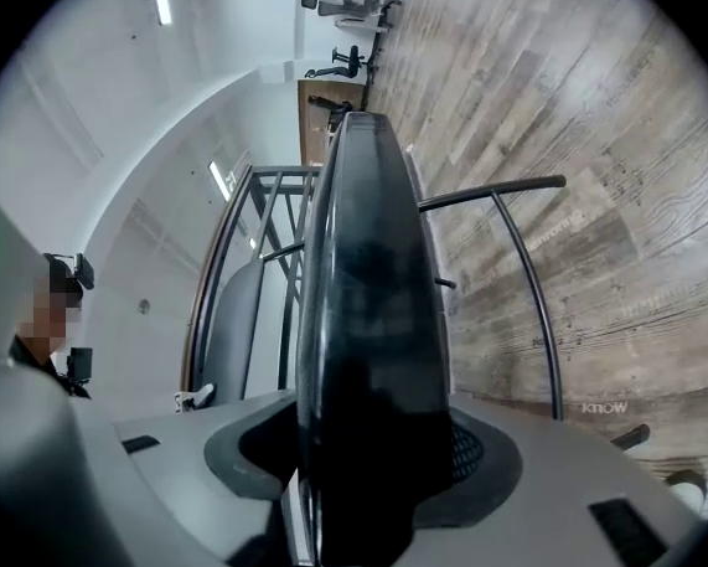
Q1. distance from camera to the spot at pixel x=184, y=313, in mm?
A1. Maybe 3106 millimeters.

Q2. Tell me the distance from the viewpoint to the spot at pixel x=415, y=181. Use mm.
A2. Maybe 929 millimeters.

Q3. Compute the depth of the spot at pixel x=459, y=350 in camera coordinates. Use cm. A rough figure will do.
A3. It's about 56 centimeters away.

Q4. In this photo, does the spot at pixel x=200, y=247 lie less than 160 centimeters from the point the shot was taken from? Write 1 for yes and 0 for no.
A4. 0

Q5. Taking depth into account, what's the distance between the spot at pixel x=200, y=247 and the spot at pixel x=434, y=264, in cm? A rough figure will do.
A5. Looks like 461 centimeters.

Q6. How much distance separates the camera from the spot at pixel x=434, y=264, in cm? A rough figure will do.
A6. 74 centimeters or so.

